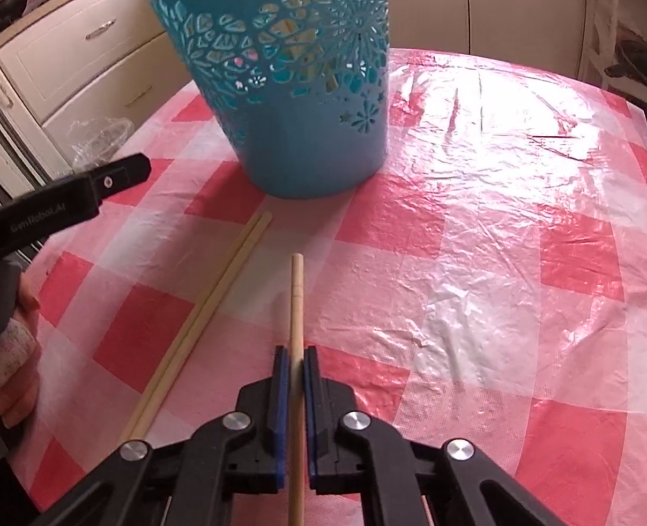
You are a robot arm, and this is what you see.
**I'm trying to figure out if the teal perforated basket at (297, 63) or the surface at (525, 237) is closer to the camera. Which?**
the teal perforated basket at (297, 63)

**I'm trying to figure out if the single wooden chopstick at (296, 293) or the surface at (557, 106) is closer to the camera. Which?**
the single wooden chopstick at (296, 293)

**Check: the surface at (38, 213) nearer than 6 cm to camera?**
no

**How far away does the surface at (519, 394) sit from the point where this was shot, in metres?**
roughly 0.11 m

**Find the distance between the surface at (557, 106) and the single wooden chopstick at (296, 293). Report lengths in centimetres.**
roughly 28 cm

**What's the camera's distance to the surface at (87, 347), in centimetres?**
roughly 16 cm

